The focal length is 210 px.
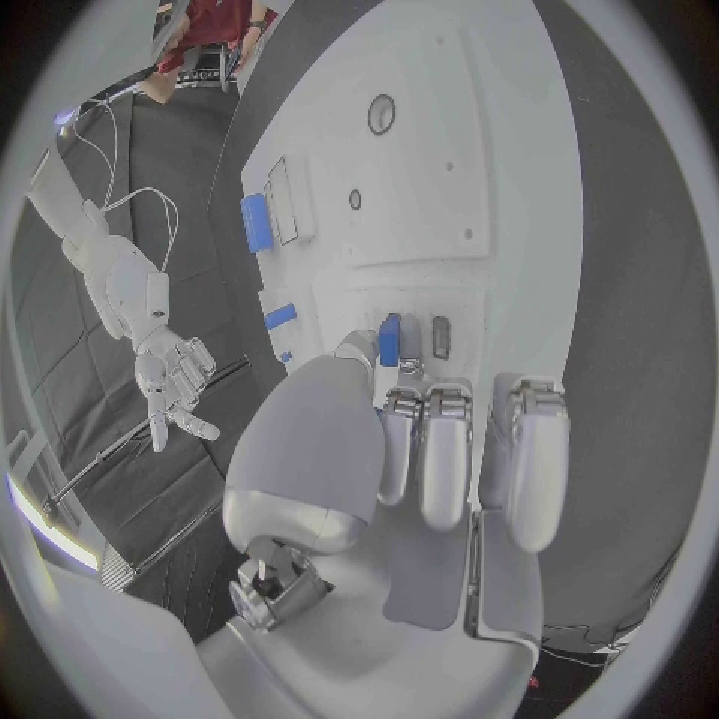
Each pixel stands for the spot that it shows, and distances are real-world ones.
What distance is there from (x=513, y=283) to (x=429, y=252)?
0.05 metres

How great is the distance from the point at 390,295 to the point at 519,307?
3.40 inches

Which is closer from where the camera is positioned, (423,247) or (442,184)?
(442,184)

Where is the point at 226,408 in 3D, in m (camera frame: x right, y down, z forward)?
(-0.793, 0.223, 0.994)

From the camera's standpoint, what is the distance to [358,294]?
16.3 centimetres

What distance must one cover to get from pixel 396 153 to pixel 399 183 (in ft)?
0.05

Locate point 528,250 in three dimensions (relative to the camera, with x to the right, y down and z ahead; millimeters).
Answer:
(86, -46, 79)

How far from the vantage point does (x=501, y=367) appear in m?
0.11

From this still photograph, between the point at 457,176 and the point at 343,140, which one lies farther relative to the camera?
the point at 343,140

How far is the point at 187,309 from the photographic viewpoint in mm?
761

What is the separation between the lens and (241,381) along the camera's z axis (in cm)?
105.7

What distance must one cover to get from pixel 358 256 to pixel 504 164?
11.2 centimetres

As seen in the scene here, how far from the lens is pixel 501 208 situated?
0.08 meters

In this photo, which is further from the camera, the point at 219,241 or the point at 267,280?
the point at 219,241

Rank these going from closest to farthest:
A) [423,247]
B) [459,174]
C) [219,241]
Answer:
[459,174] → [423,247] → [219,241]

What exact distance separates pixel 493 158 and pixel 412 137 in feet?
0.16

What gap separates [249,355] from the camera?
24.53 inches

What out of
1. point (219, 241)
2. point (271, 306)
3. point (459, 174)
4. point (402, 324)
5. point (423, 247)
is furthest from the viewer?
point (219, 241)

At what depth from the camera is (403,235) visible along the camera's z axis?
11.9 centimetres

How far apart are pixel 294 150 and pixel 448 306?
7.79 inches

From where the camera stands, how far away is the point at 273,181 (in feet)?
0.57

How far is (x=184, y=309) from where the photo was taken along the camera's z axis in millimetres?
750

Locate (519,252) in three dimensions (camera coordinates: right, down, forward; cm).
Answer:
(8.2, -4.6, 8.3)
